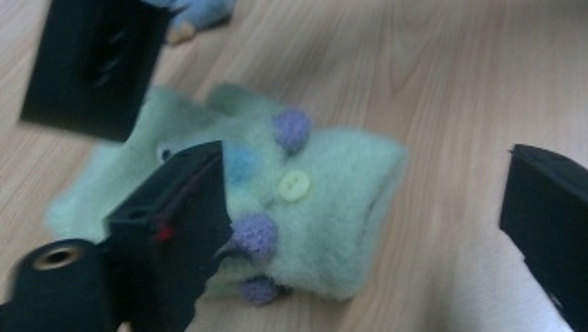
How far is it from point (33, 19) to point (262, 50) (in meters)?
0.224

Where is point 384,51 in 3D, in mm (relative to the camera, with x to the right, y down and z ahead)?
(50, -63, 212)

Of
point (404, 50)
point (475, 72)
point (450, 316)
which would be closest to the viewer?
point (450, 316)

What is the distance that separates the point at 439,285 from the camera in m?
0.137

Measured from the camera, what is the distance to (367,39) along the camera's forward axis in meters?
0.221

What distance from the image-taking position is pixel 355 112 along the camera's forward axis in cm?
19.3

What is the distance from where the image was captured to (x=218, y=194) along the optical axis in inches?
3.77

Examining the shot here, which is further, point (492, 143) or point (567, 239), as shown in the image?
point (492, 143)

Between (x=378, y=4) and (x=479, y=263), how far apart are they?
6.62 inches

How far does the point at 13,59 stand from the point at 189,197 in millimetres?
304

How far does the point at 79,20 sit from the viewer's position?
0.344ft

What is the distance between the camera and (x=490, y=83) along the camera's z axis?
18.2cm

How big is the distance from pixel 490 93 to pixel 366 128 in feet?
0.199

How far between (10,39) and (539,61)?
0.375 meters

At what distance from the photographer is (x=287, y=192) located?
5.58 inches

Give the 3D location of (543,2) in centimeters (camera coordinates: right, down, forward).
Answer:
(13.7, -9.0, 20.3)

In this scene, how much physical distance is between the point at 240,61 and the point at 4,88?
172 mm

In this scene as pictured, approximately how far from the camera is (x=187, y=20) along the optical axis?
0.259 meters

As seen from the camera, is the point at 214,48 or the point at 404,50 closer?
the point at 404,50

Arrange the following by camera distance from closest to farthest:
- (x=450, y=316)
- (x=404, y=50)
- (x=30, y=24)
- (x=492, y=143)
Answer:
(x=450, y=316) → (x=492, y=143) → (x=404, y=50) → (x=30, y=24)

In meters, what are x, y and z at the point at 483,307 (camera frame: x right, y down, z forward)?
(0.064, 0.048, 0.129)

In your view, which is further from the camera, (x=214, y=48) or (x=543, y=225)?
(x=214, y=48)

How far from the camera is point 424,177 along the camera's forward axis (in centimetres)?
16.2
